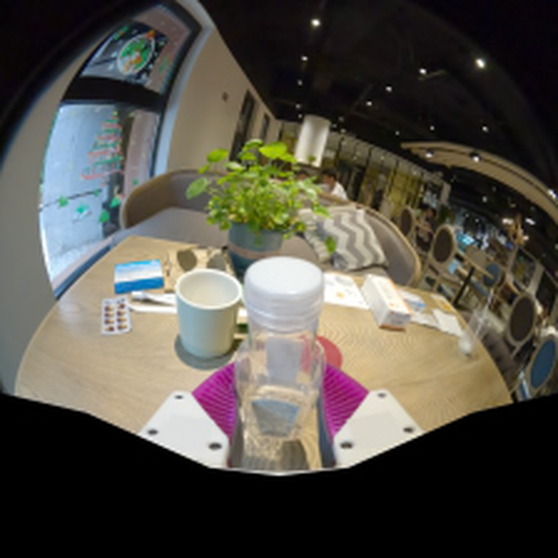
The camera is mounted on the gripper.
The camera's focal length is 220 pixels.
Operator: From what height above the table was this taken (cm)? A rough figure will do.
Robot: The camera is at 25 centimeters.
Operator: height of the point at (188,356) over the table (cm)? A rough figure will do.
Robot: It's 0 centimeters up.
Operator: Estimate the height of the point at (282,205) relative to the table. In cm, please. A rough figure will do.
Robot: Its height is 17 centimeters.
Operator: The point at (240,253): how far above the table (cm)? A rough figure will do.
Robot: Its height is 5 centimeters.
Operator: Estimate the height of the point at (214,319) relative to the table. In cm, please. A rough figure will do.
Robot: It's 8 centimeters up.
